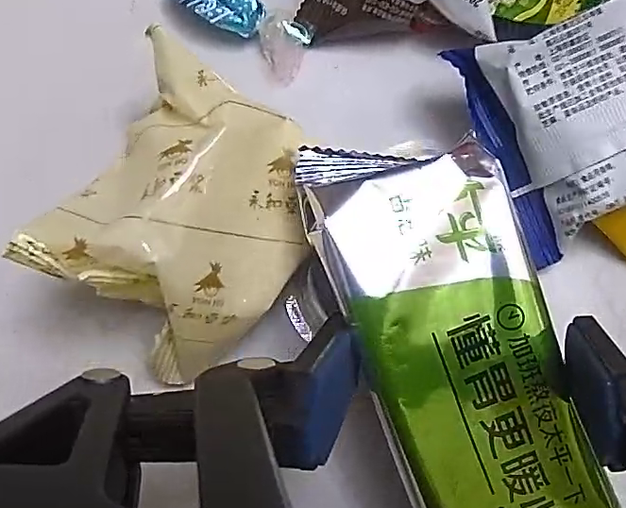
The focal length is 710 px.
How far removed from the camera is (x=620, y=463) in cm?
10.2

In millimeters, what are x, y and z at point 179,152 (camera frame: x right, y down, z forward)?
(-31, -22, 158)

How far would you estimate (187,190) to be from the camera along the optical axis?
154 millimetres

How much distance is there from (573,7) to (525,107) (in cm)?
4.0

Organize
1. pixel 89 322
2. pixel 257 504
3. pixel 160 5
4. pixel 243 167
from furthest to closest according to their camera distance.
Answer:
pixel 160 5
pixel 89 322
pixel 243 167
pixel 257 504

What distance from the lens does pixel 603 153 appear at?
0.551 ft

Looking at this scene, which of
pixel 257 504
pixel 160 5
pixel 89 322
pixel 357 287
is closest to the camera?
pixel 257 504

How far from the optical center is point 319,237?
14.7 centimetres

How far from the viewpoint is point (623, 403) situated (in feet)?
0.330

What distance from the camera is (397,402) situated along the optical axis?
0.144m

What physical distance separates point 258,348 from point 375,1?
0.103m

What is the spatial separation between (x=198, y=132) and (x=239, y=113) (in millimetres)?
11

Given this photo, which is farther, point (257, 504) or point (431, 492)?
point (431, 492)

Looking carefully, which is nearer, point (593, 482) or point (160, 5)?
point (593, 482)

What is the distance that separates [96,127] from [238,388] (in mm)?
135

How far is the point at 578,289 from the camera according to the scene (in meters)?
0.191

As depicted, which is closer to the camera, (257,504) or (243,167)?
(257,504)

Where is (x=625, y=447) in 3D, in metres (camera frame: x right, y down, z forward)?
(0.047, 0.032, 0.100)

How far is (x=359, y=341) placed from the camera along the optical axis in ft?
0.473

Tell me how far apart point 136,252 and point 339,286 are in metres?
0.045

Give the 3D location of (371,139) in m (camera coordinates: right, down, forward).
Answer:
(0.017, -0.034, 0.205)

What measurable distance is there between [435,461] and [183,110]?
98 millimetres

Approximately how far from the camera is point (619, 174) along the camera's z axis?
16.7 cm
